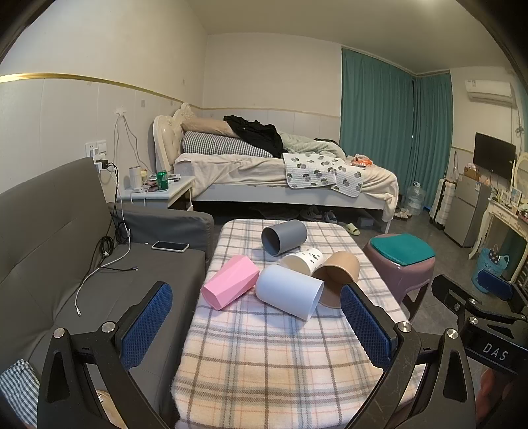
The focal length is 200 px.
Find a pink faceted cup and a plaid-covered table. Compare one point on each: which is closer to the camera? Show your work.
Pink faceted cup: at (230, 282), depth ~ 32.4 cm
Plaid-covered table: at (264, 356), depth ~ 24.6 cm
Compare the depths: 24.6 < 32.4
Closer: plaid-covered table
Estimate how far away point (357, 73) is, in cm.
224.8
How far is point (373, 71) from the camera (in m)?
2.189
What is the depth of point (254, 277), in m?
0.352
